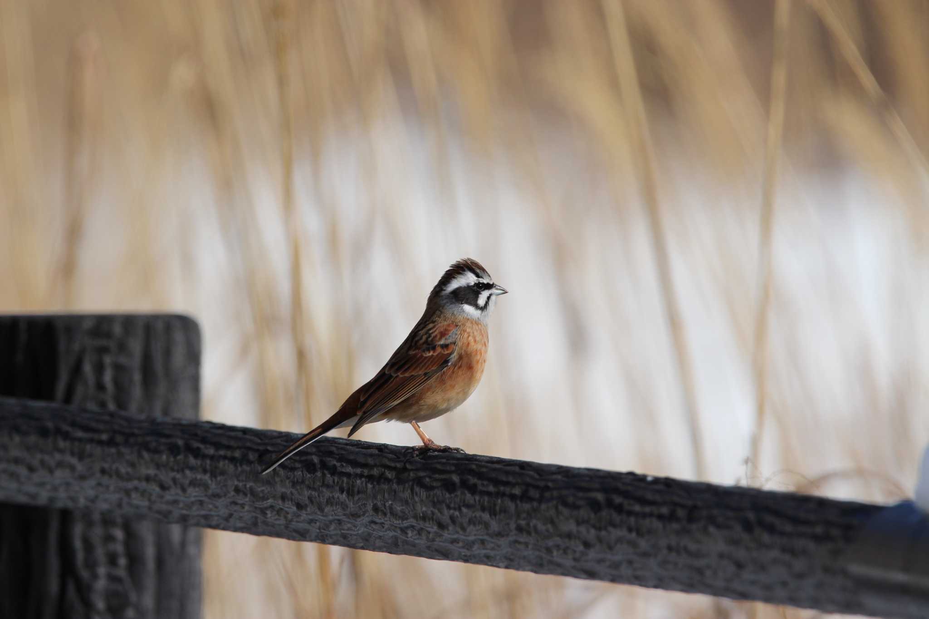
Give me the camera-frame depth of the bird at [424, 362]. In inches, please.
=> Depth: 28.9 inches.
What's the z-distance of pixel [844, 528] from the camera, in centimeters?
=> Roughly 55.6 centimeters.
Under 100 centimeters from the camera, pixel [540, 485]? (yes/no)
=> yes
